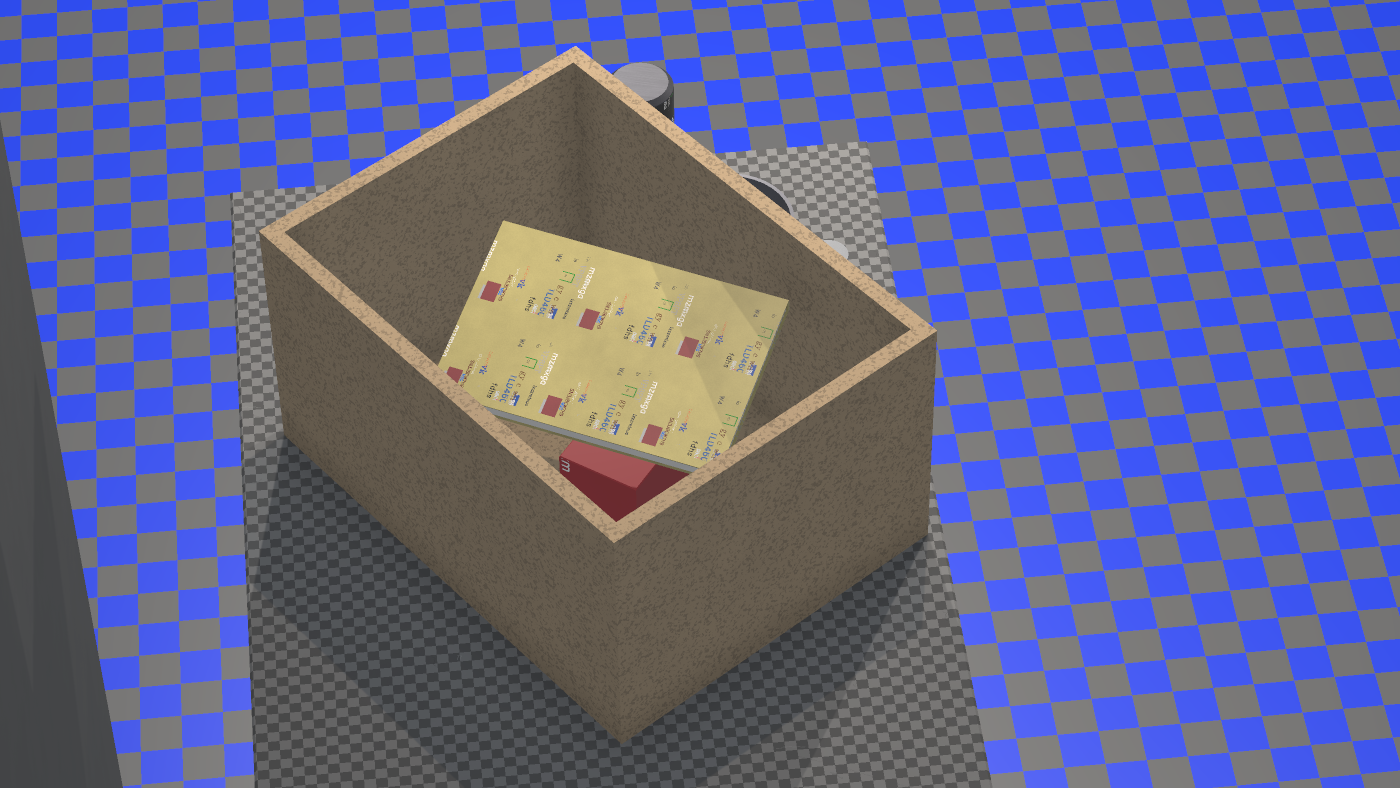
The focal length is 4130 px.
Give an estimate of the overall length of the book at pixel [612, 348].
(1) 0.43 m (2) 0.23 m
2
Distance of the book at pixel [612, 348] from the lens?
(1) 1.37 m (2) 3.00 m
2
